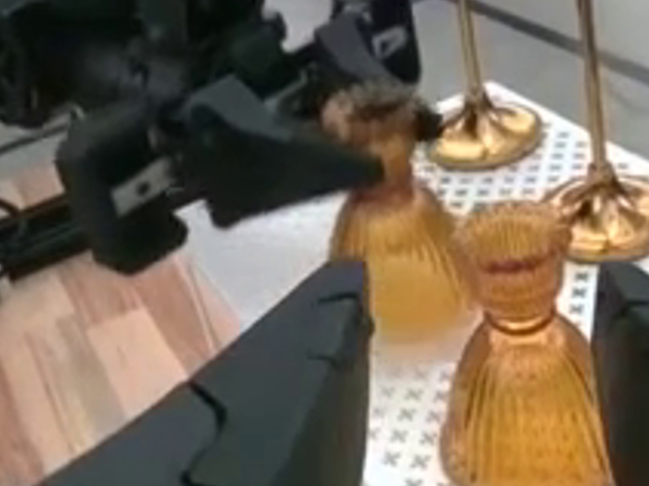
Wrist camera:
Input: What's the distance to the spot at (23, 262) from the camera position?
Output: 79.3 centimetres
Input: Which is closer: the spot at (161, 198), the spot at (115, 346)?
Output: the spot at (161, 198)
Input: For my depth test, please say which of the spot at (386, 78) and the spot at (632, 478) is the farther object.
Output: the spot at (386, 78)
